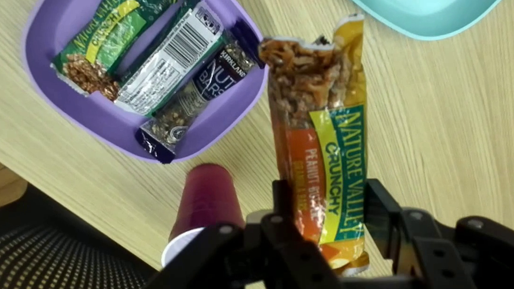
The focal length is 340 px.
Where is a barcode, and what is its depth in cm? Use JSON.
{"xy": [186, 46], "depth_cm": 29.6}
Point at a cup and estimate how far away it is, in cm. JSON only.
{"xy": [209, 205], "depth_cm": 34.4}
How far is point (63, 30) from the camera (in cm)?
30.0
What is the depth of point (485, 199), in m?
0.52
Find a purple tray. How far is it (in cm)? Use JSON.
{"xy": [59, 17], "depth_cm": 29.2}
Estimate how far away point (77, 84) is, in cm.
30.2
